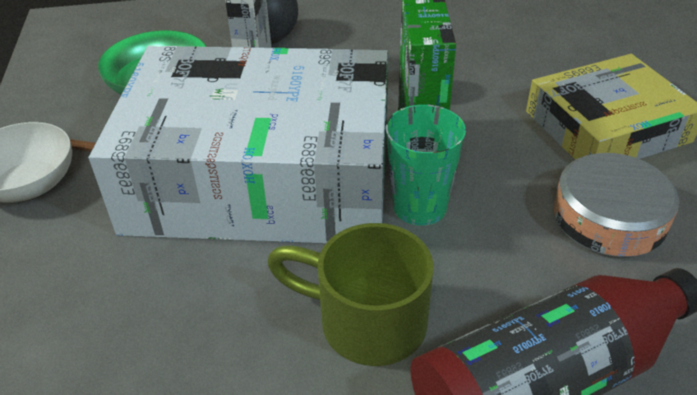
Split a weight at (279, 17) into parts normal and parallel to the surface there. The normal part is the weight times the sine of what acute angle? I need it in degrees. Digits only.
11
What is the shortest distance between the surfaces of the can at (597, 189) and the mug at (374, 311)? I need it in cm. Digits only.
12.8
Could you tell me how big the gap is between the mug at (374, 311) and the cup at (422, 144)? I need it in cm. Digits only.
5.5
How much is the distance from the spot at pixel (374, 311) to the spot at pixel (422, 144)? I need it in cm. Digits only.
17.7
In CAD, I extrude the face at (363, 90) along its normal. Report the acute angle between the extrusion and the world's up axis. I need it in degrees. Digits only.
0
